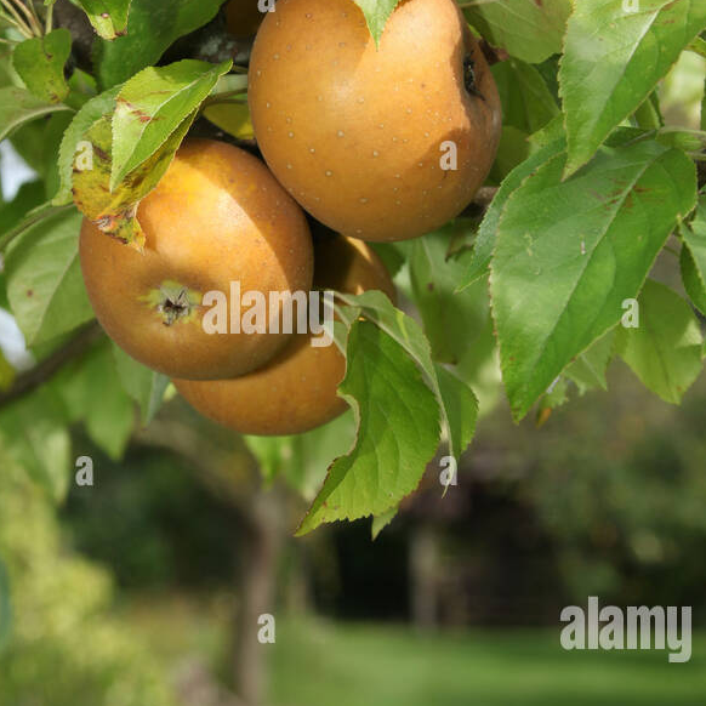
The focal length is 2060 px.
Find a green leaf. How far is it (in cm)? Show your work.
Location: (578, 255)
Opposite edges: (504, 380), (655, 141)
Size in the image = sqrt((655 - 504)^2 + (380 - 141)^2) = 283 px
Physical size ≈ 7.1 cm
Distance = focal length * physical size / size in the image = 2060 * 7.1 / 283 = 51.7 cm
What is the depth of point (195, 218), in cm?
58.1
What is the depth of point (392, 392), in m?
0.60
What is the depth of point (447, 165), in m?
0.57
